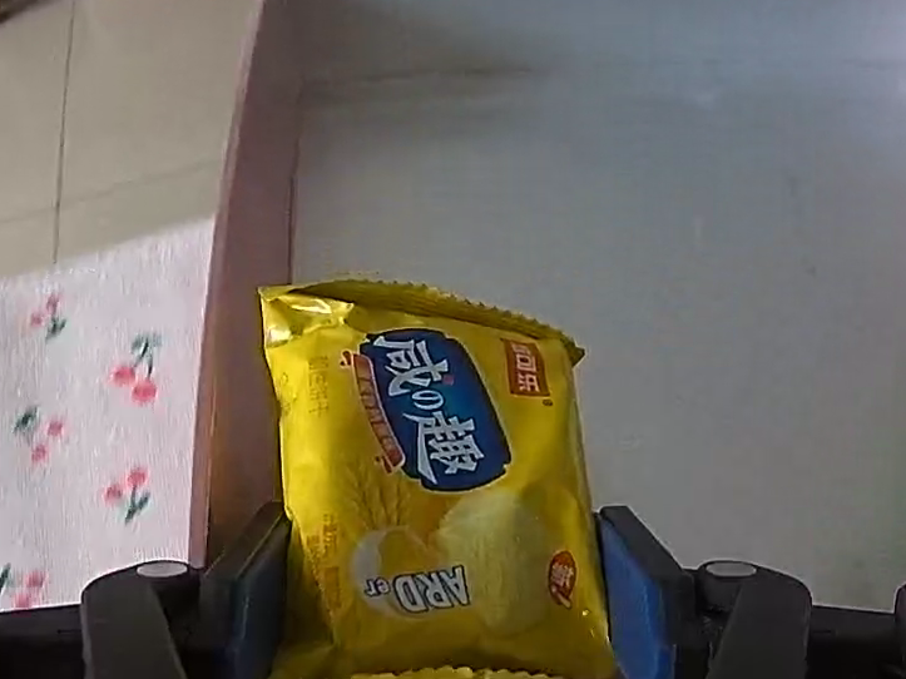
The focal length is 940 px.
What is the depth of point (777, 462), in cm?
19.6
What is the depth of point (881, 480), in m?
0.192
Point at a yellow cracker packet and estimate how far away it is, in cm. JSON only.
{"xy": [441, 564], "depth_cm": 13.1}
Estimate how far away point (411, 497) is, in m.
0.135
